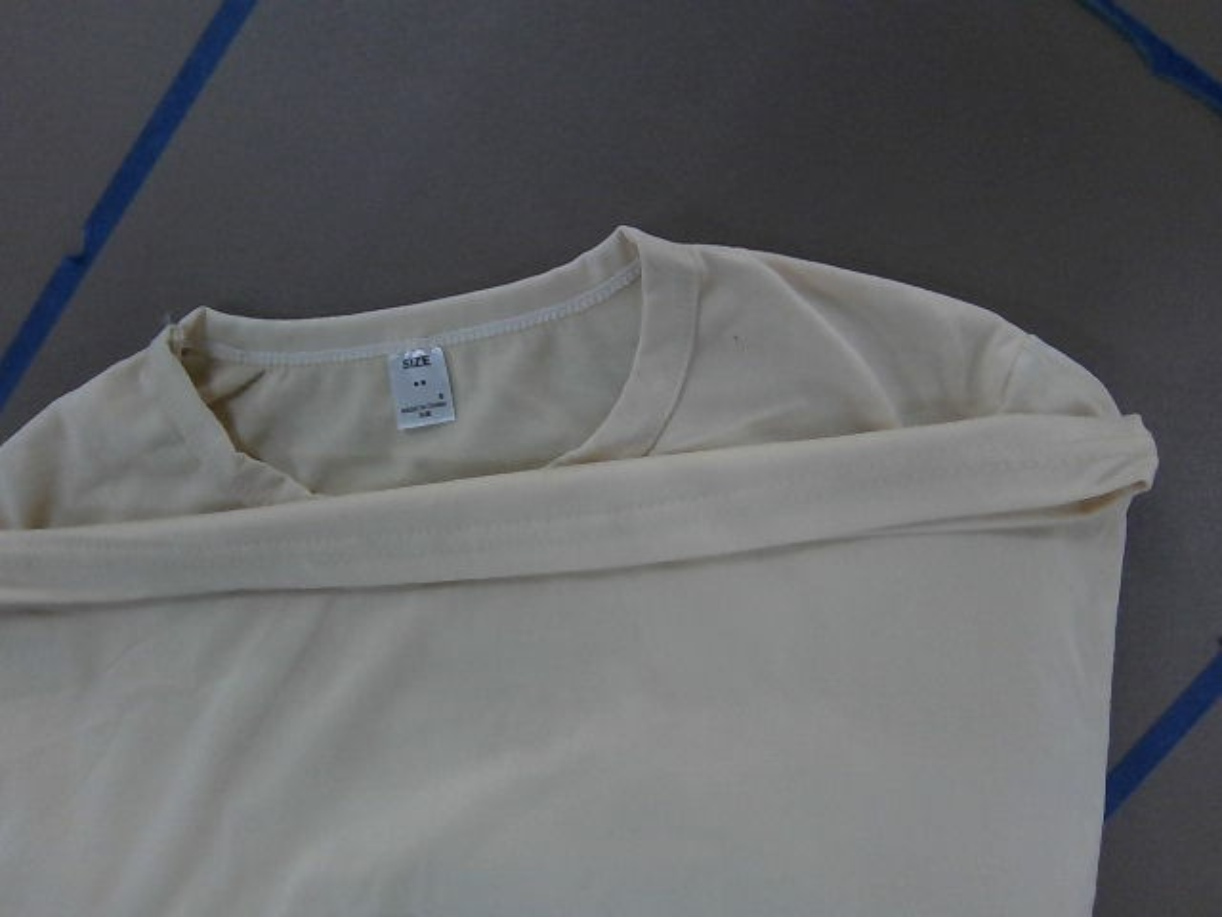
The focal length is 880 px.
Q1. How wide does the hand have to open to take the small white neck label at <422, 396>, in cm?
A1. 2.1

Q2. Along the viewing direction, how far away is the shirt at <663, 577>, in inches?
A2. 12.1

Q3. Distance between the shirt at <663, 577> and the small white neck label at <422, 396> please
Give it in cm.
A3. 10.5

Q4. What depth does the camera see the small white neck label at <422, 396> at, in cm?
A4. 30.9

